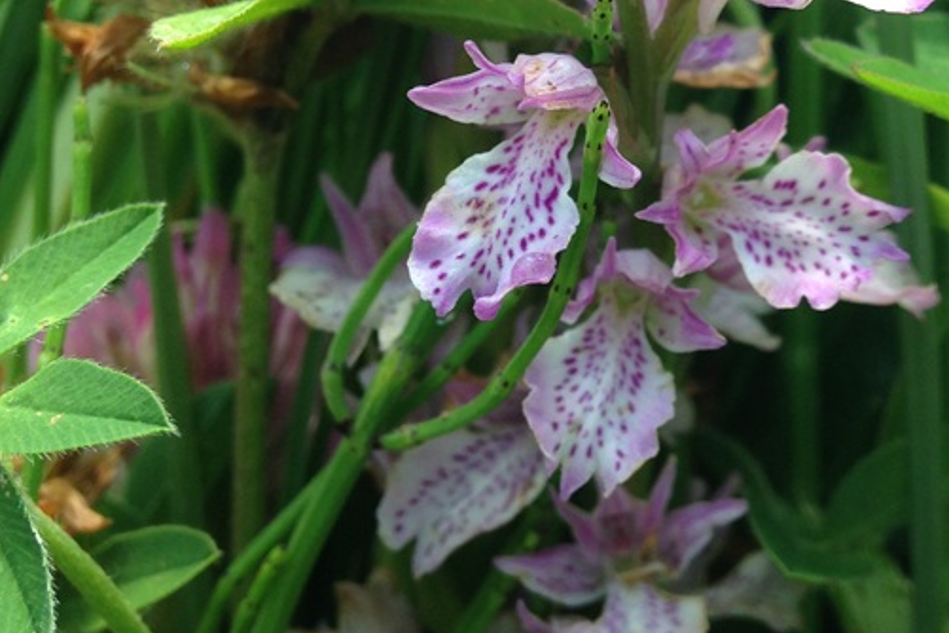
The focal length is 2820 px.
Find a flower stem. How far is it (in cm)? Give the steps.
Location: (254, 332)
Endpoints: (235, 552), (262, 131)
Apparent size = √((262 - 235)² + (552 - 131)²) = 422 px
Actual size ≈ 3.0 cm
Distance from the camera = focal length × actual size / apparent size = 2820 × 3.0 / 422 = 20.0 cm
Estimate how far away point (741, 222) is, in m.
0.183
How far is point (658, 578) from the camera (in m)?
0.200
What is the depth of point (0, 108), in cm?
23.9
